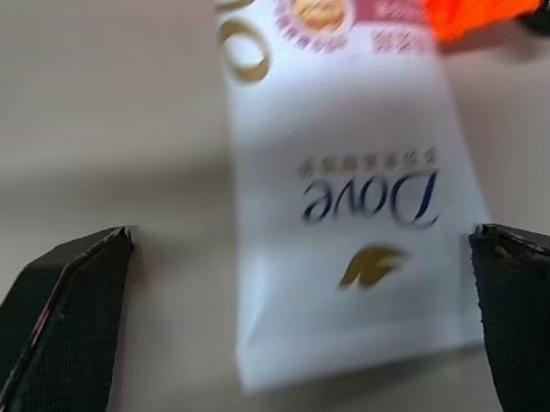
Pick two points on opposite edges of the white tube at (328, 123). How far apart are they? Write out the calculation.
Physical span: about 4.7 cm
Edge pixels: (230, 131), (456, 114)
Span in the image = sqrt((456 - 230)^2 + (131 - 114)^2) = 227 px
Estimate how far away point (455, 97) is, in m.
0.121
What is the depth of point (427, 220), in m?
0.100
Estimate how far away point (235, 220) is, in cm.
10.2
